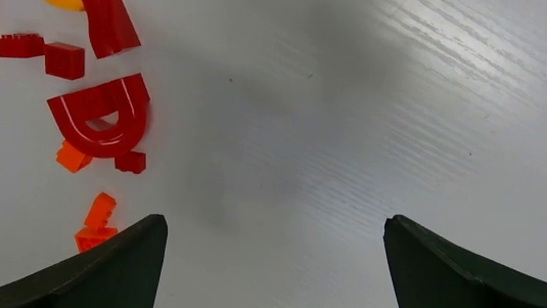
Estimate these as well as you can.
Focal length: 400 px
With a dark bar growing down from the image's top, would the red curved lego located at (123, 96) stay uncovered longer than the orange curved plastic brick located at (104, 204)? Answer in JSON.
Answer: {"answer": "no"}
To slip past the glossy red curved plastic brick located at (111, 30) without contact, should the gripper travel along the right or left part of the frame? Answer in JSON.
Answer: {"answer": "right"}
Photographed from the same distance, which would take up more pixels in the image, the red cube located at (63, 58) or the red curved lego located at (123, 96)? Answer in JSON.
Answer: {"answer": "the red curved lego"}
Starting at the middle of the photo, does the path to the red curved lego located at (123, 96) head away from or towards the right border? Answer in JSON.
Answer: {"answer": "away from"}
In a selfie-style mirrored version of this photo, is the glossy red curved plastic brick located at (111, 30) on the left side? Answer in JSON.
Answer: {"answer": "no"}
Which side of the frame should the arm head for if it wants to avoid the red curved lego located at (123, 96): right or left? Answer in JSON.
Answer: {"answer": "right"}
